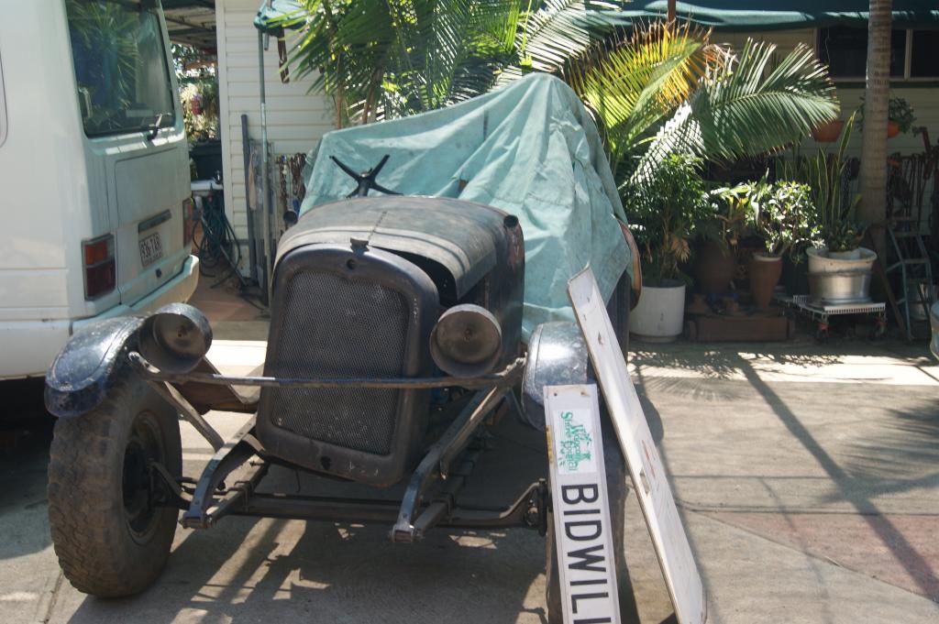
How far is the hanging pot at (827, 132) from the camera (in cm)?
957.8
